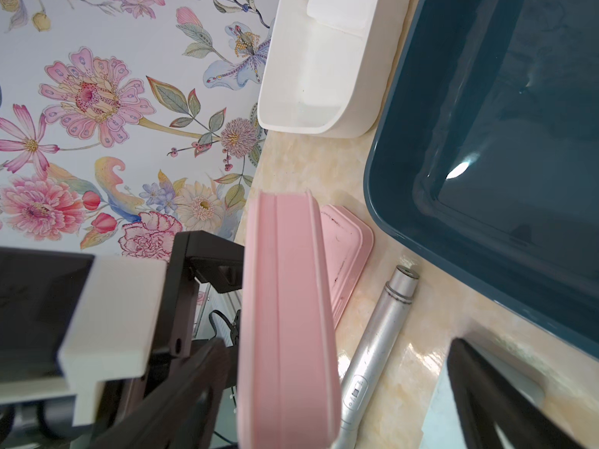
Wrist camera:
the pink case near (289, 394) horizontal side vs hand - left
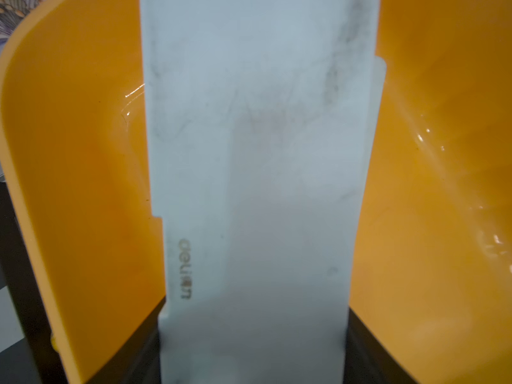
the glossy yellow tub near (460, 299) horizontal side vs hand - right
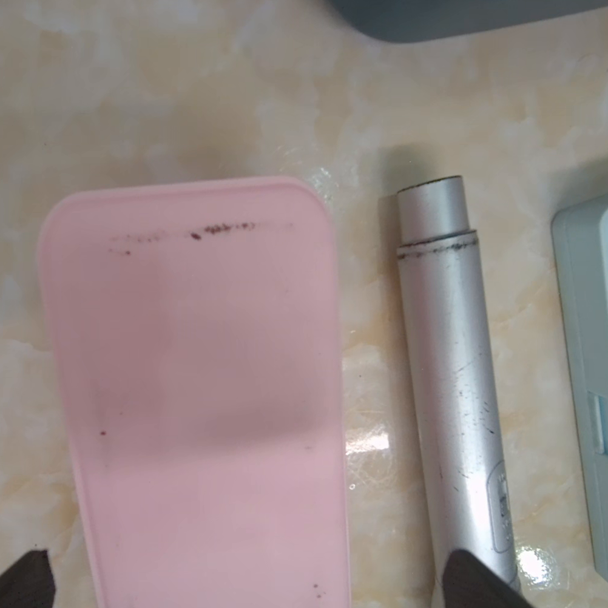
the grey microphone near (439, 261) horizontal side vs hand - right
